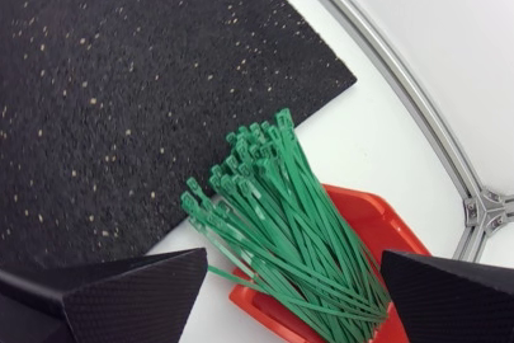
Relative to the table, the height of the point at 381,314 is 0.032 metres.
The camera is 0.308 metres above the table.
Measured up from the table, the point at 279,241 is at 0.078 metres.
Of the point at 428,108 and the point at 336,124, the point at 336,124 is lower.
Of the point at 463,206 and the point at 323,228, the point at 463,206 is lower.
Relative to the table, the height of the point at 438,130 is 0.029 metres.
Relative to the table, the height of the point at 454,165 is 0.015 metres.
